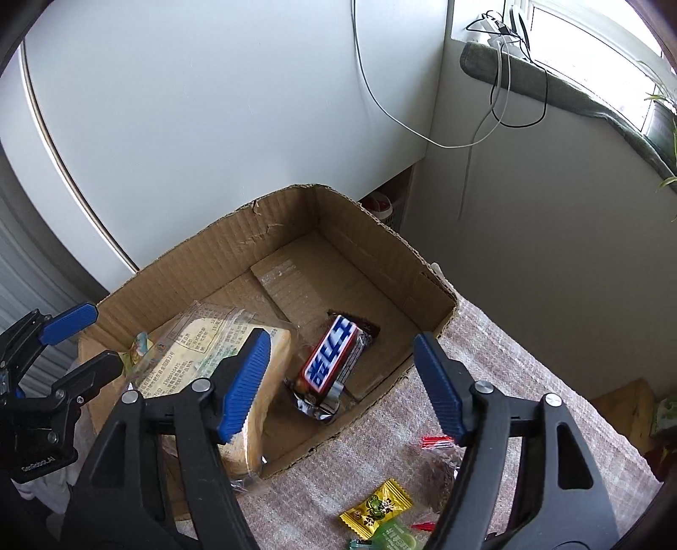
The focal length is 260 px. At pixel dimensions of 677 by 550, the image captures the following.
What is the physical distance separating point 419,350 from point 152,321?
0.725 feet

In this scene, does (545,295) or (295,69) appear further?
(545,295)

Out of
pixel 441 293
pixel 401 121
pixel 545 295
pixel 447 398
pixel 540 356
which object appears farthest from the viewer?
pixel 540 356

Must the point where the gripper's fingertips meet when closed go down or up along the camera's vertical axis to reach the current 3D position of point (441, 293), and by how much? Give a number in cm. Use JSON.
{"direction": "up", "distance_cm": 2.0}

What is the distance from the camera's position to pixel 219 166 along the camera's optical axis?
0.237m

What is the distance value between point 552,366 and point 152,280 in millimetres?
939

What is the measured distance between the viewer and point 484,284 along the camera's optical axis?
64.2cm

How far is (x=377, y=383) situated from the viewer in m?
0.179

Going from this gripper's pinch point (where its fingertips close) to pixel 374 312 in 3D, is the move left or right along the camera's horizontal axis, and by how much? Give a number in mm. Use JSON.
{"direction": "right", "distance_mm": 27}

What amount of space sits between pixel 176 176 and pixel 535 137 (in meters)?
0.563

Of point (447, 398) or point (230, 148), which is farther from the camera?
point (230, 148)

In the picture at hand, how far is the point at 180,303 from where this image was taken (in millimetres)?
203

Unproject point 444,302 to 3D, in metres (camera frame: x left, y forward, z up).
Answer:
(-0.067, 0.158, -0.022)

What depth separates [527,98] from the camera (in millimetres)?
305

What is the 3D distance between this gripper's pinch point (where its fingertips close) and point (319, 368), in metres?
0.040

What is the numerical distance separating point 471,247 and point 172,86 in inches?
26.78

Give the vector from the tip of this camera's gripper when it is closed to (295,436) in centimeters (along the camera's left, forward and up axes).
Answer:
(3.2, 2.3, -8.1)

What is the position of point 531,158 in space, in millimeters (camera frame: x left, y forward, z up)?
(-370, 371, 212)

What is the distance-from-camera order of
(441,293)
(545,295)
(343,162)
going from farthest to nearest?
(545,295) > (343,162) > (441,293)

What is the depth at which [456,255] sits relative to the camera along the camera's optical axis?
67.4cm

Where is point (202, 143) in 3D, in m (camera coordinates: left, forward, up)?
(0.133, 0.206, 0.120)

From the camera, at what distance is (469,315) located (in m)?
0.207

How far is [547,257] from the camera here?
449mm

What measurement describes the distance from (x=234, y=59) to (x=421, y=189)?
0.568m

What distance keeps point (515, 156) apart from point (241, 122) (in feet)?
1.592

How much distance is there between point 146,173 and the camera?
0.581 ft

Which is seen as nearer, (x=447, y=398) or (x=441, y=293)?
(x=447, y=398)
